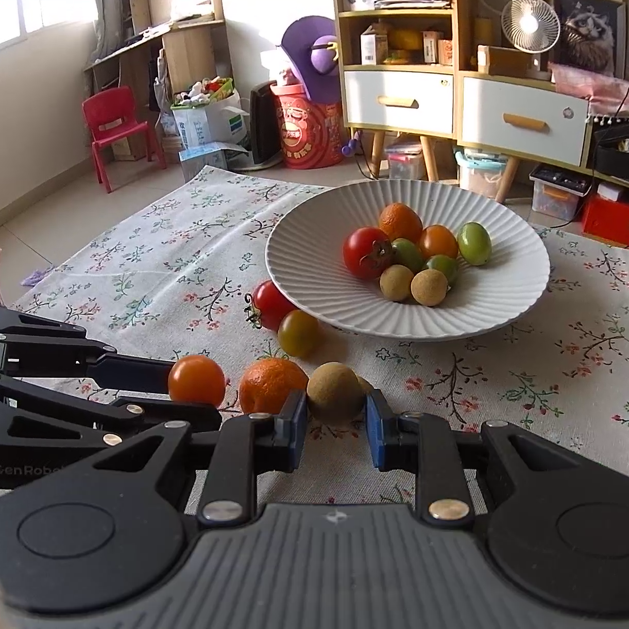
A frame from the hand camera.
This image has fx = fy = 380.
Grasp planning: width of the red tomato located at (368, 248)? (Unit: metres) That'd be about 0.035 metres.
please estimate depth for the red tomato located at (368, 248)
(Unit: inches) The camera is 10.3 inches from the red tomato located at (368, 248).
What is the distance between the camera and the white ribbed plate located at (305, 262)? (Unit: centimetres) 27.5 centimetres or so.
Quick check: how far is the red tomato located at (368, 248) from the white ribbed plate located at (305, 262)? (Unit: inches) Somewhere around 1.8 inches.
